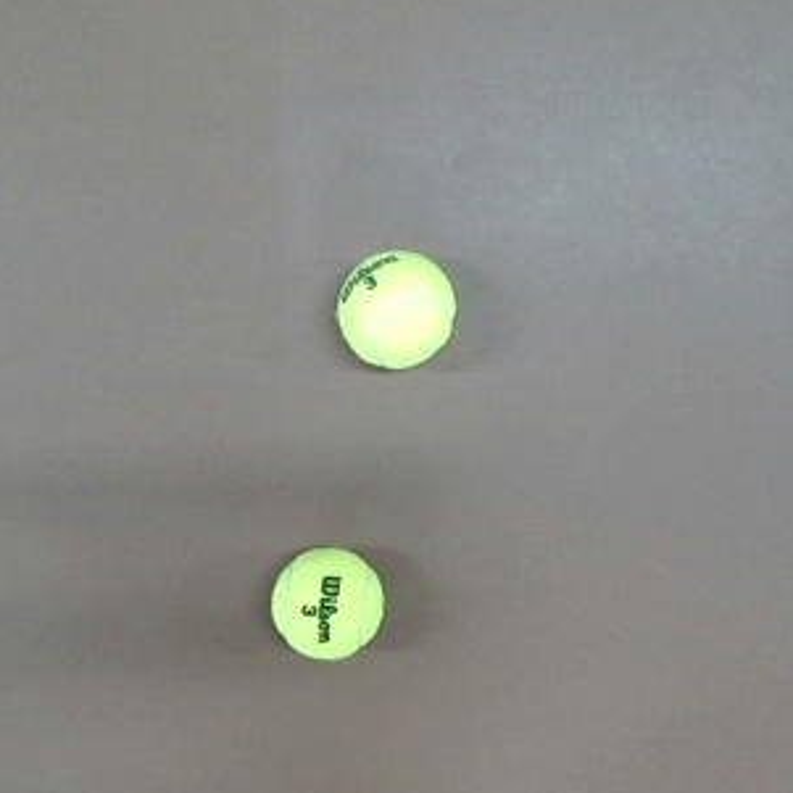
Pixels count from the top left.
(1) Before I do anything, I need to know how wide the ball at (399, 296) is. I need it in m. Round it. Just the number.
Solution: 0.07
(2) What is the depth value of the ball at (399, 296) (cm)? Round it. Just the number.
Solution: 57
